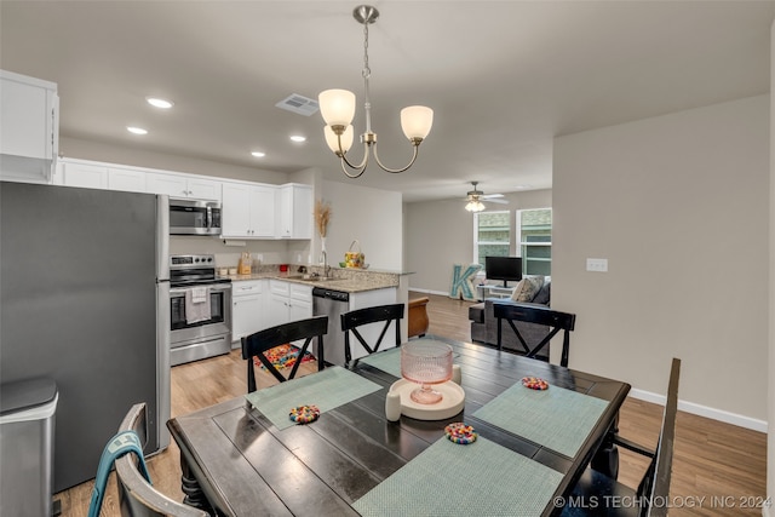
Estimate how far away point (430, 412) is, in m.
1.345
